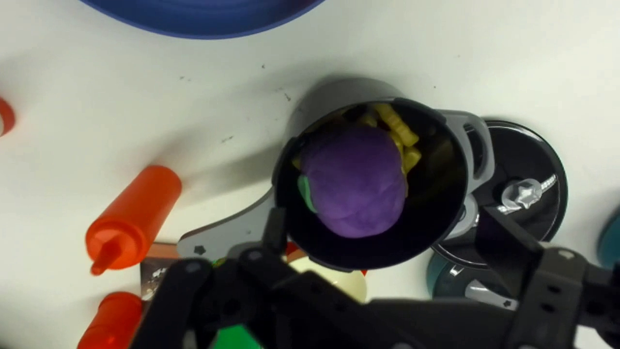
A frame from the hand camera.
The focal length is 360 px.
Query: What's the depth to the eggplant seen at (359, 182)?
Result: roughly 0.210 m
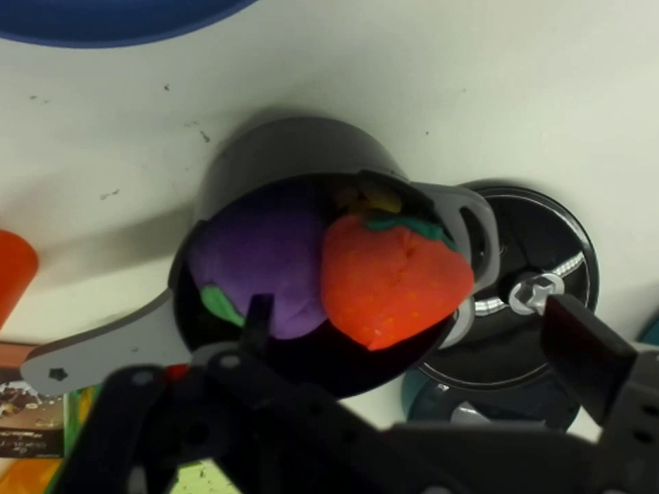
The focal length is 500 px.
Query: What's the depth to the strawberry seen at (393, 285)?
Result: roughly 0.172 m
